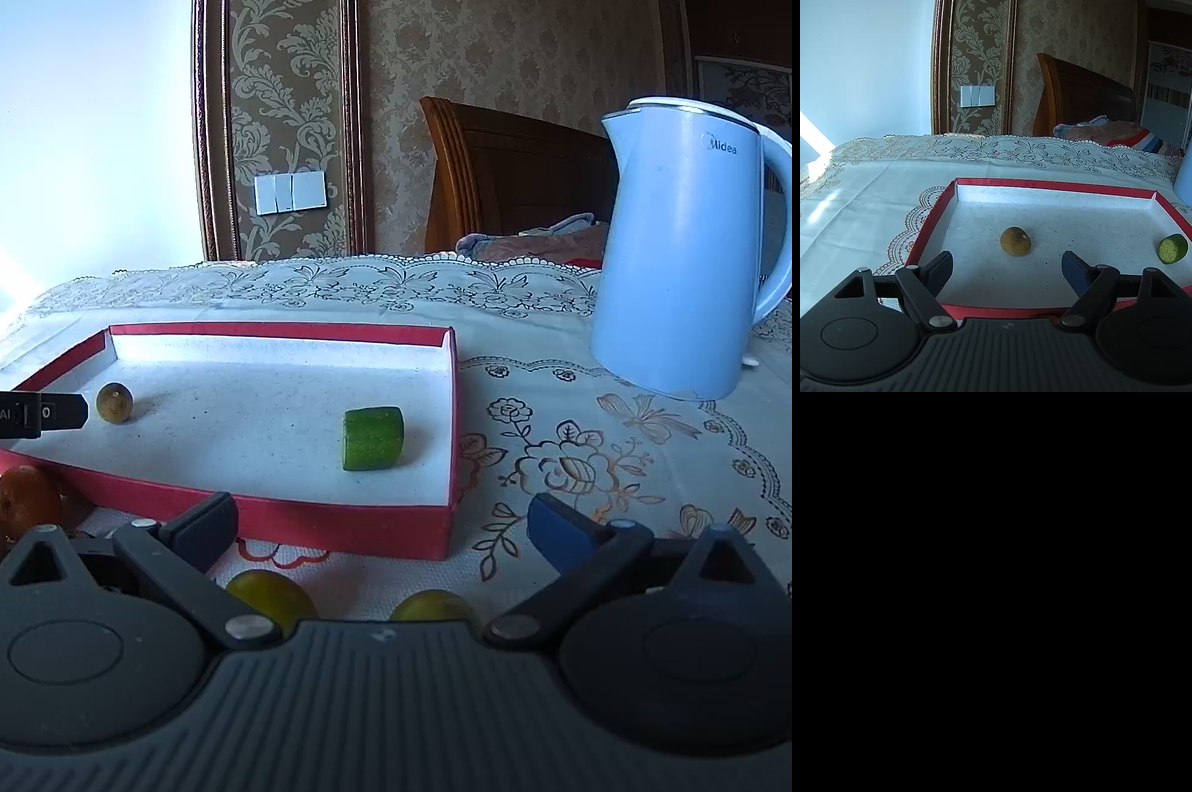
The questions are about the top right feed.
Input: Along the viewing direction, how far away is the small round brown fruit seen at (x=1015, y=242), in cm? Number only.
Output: 20.9
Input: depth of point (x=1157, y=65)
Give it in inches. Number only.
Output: 94.4
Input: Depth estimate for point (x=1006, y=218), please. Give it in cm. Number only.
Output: 27.7
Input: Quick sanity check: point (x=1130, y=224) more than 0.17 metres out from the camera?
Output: yep
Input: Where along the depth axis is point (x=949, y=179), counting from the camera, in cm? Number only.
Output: 36.9
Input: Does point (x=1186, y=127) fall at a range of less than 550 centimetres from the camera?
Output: yep
